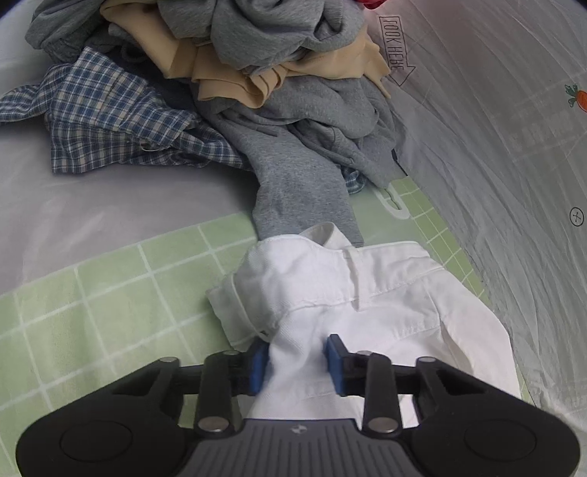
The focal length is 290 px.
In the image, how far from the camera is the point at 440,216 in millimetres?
406

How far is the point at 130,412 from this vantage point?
0.055m

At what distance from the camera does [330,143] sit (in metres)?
0.275

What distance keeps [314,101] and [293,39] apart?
0.095 meters

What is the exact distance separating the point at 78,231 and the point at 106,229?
0.020 m

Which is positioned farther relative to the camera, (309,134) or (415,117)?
(415,117)

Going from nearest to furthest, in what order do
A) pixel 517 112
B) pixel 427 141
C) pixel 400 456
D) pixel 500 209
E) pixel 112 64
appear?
pixel 400 456 → pixel 112 64 → pixel 517 112 → pixel 500 209 → pixel 427 141

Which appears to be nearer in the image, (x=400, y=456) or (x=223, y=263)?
(x=400, y=456)

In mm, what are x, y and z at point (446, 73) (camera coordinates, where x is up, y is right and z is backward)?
(279, 244, -365)

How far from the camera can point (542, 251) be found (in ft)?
1.061

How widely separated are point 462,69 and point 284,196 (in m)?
0.382

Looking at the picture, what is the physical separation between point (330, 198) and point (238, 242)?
3.75 inches

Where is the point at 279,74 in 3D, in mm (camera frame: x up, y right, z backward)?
(139, -12, -214)

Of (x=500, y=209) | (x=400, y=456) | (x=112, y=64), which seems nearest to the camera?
(x=400, y=456)

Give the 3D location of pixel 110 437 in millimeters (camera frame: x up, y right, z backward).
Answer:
(-43, -42, -43)

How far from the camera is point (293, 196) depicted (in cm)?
23.2

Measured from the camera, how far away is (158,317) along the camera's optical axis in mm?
151

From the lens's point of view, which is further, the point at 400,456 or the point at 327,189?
the point at 327,189

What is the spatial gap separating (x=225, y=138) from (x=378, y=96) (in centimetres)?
25.2

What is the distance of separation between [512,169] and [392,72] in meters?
0.260

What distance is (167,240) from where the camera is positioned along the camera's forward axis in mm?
181

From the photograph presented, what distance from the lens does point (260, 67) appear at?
0.609 feet

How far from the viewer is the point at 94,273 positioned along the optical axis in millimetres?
144
